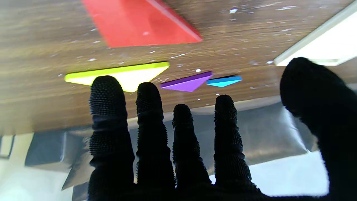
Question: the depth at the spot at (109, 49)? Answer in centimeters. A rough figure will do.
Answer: Around 17 cm.

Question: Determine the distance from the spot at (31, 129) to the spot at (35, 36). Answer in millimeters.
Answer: Around 454 mm.

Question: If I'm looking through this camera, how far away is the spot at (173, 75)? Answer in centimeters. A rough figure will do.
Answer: Its depth is about 25 cm.

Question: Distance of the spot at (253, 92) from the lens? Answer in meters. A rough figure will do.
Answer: Depth: 0.43 m.

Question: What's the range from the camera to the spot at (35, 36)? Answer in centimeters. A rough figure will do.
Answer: Depth: 14 cm.

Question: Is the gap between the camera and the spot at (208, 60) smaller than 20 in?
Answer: Yes.

